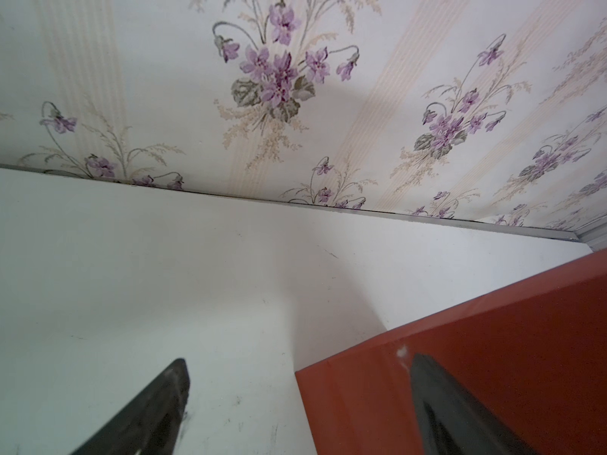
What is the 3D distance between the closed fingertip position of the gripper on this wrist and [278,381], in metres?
0.127

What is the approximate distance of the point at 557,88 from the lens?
0.286 m

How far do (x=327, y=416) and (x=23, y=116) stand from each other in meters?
0.298

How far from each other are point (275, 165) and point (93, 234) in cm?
17.0

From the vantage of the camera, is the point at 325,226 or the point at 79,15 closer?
the point at 79,15

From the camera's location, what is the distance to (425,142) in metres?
0.307

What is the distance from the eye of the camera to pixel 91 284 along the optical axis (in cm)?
18.7

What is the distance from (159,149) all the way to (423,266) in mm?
334

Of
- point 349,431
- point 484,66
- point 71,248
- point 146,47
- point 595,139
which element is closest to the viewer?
point 349,431

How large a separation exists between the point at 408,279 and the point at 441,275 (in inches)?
2.51

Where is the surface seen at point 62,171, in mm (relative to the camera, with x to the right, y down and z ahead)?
(-215, -47, 229)

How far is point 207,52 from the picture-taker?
0.183 m

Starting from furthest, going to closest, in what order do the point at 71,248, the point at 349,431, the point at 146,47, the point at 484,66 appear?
the point at 484,66
the point at 71,248
the point at 146,47
the point at 349,431

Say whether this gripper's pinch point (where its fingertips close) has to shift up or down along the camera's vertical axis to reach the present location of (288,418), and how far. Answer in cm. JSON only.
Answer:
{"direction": "down", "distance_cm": 8.5}

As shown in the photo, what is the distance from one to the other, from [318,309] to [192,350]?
114 mm

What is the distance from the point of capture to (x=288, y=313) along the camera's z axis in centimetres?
23.4

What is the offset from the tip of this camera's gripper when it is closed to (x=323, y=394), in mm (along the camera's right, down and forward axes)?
(13, 57, 80)

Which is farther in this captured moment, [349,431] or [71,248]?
[71,248]

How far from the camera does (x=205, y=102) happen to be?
210 mm

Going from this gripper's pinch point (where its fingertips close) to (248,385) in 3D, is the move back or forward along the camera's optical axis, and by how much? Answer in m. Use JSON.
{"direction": "forward", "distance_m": 0.098}

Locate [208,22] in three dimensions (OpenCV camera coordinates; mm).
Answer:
(-63, -129, 170)

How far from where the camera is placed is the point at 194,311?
0.205 metres

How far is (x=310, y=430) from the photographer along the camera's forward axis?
195mm

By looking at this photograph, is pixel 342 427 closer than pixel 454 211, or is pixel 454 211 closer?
pixel 342 427

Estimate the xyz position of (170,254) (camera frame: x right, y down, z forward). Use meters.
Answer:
(-0.113, 0.021, 0.219)

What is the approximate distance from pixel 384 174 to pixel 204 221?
0.750 feet

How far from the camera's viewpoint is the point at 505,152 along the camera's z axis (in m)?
0.360
